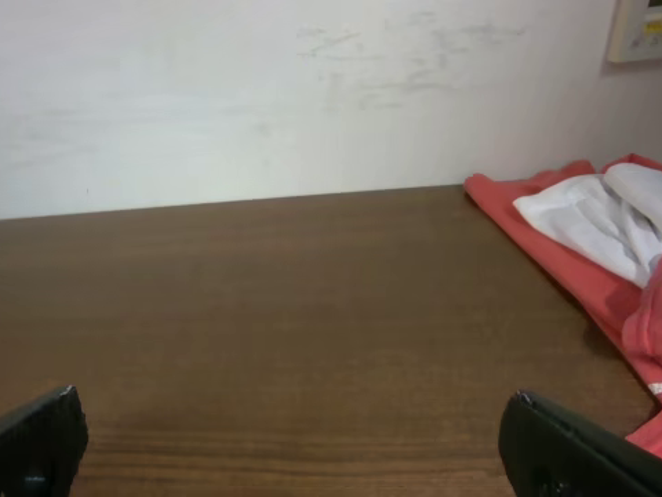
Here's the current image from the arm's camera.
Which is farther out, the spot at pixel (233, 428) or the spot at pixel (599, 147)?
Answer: The spot at pixel (599, 147)
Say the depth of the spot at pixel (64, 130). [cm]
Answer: 57.8 centimetres
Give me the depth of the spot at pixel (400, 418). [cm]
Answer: 29.9 centimetres
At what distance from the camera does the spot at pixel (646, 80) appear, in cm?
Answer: 56.8 centimetres
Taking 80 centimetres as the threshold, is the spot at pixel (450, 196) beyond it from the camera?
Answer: No
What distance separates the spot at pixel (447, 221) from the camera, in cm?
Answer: 53.9 centimetres
